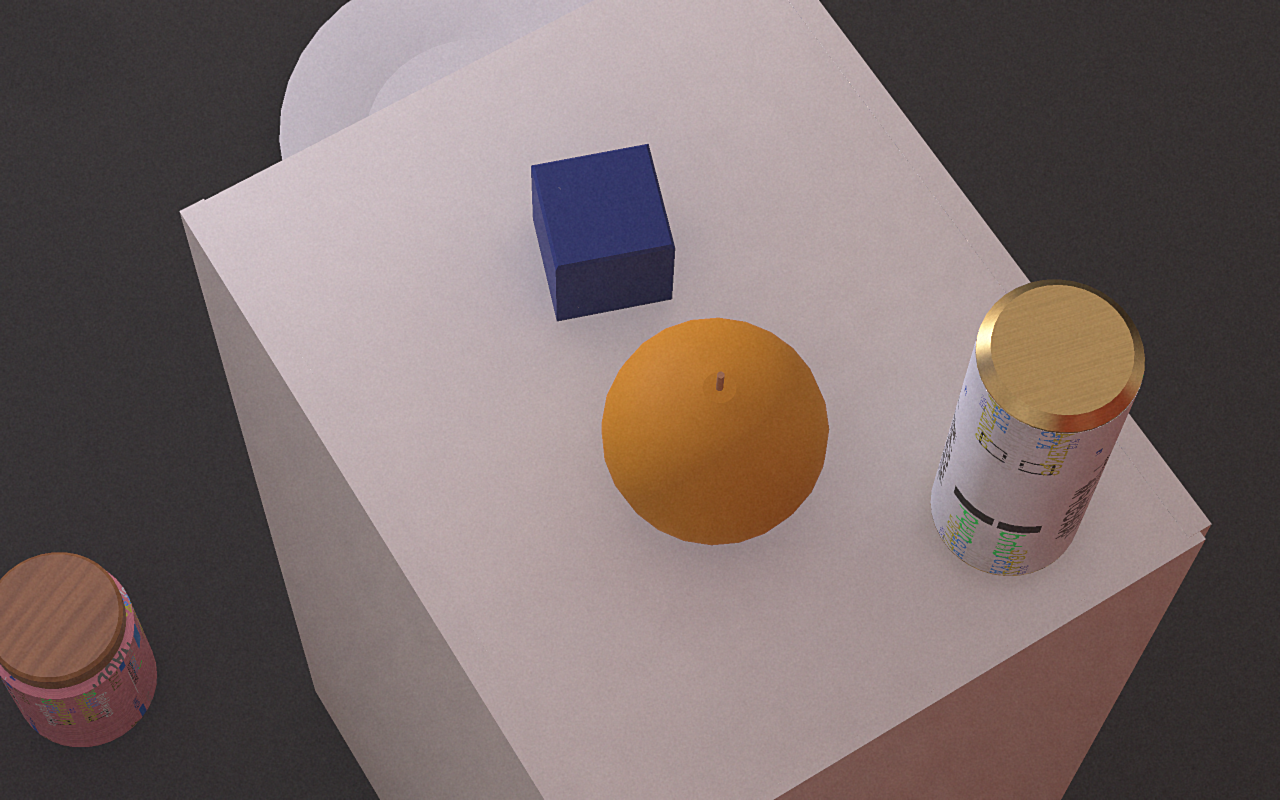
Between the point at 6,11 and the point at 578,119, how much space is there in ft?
2.56

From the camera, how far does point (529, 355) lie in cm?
100.9

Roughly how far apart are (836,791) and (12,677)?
0.61 m

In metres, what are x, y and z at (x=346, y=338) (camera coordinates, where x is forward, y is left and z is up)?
(1.010, 0.107, 0.022)

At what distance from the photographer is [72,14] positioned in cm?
172.2

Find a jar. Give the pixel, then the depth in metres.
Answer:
(73, 650), 1.435 metres

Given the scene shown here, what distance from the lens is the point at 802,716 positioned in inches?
37.57

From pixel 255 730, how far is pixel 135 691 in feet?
0.24

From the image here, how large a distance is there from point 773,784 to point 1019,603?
11.0cm

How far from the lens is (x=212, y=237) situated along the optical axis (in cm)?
102.6

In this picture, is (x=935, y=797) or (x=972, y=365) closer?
(x=972, y=365)

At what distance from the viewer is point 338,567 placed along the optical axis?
1144mm

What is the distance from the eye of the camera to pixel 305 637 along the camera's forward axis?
1.44 metres

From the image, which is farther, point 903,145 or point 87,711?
point 87,711

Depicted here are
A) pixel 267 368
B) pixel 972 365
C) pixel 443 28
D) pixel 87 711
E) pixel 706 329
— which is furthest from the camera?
pixel 443 28

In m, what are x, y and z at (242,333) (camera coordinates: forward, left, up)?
(1.043, 0.150, 0.025)

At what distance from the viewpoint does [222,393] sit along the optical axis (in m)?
1.62

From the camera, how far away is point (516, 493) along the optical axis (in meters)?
0.99
